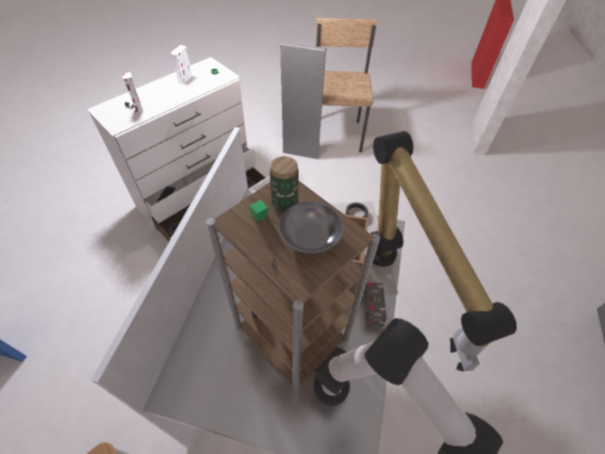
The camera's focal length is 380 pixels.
Going straight from the cube at x=258, y=210 to the box at x=374, y=304 covers 68.1 centimeters.
By my estimate, point x=474, y=366 is 112.1 centimeters from the camera.
The extra depth of the box at x=374, y=304 over the cube at x=258, y=210 is 48.6 centimeters.
In this image, the depth of the bowl at x=311, y=227 is roughly 89.0 centimeters.
distance from the bowl at x=311, y=227 to the jar at x=284, y=182 is roughly 12.7 centimeters
